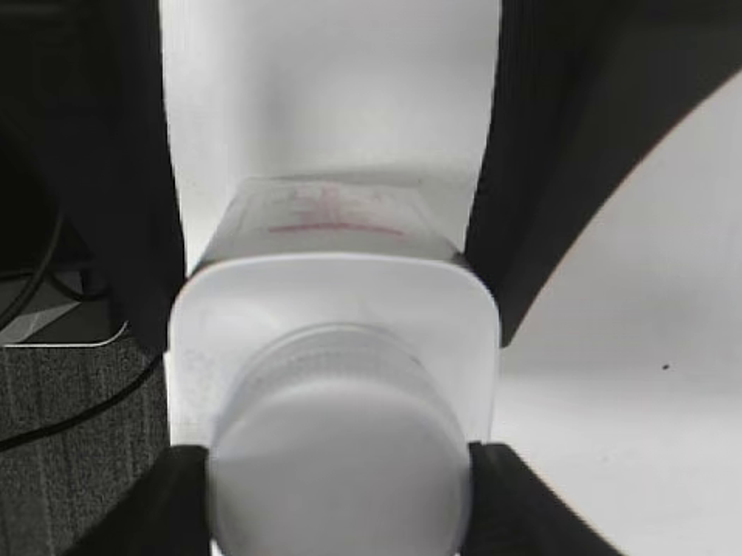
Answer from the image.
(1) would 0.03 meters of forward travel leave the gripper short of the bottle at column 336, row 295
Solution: Nope.
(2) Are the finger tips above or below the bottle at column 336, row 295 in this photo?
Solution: Below.
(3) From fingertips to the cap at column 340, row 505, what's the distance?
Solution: 11 millimeters.
